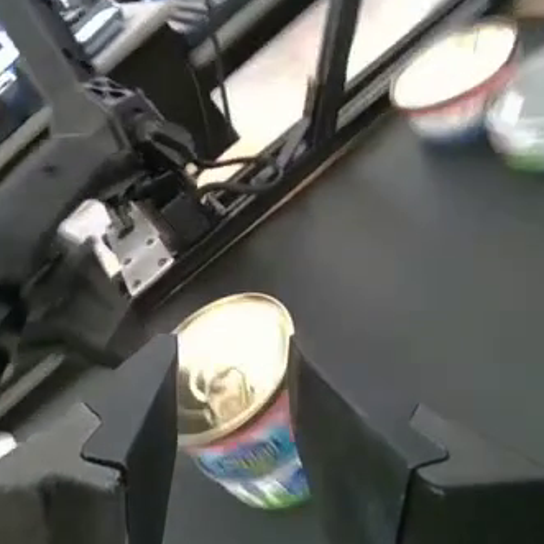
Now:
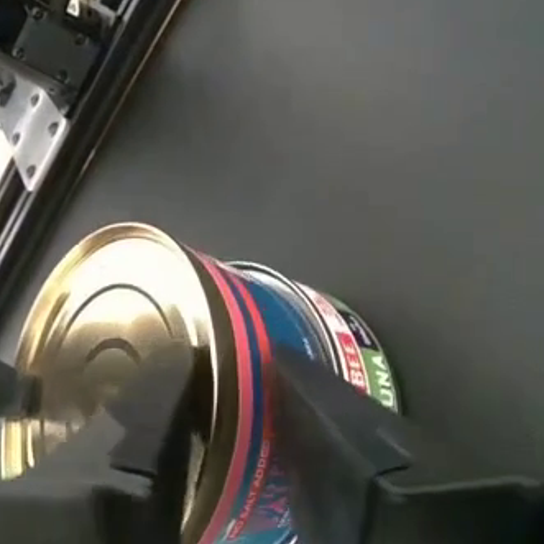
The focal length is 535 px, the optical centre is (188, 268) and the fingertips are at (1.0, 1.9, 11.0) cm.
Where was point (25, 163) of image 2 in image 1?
[132, 277]
